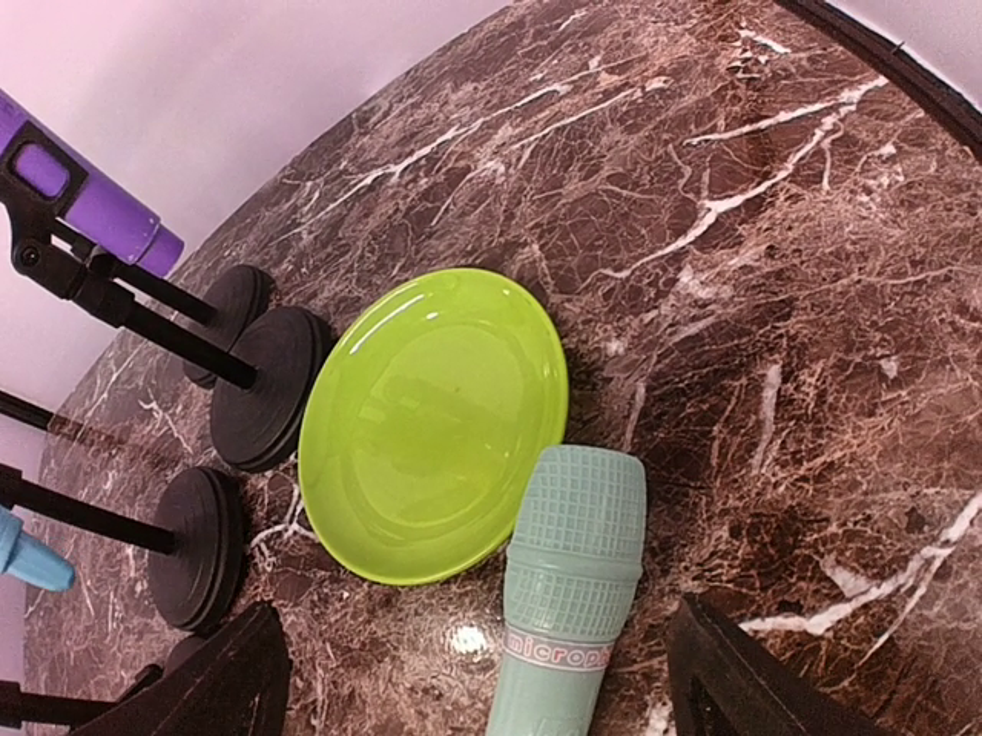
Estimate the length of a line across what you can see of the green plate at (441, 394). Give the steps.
True span ≈ 14.7 cm
Edges: (351, 569), (509, 281)
Apparent span = √((509 - 351)² + (569 - 281)²) = 328 px
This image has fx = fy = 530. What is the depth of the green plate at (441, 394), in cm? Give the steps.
Depth = focal length × true span / apparent span = 530 × 14.7 / 328 = 23.8 cm
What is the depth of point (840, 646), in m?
0.12
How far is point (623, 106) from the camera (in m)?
0.26
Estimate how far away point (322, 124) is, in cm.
48.4
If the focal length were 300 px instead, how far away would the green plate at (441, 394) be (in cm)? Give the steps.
Depth = focal length × true span / apparent span = 300 × 14.7 / 328 = 13.4 cm
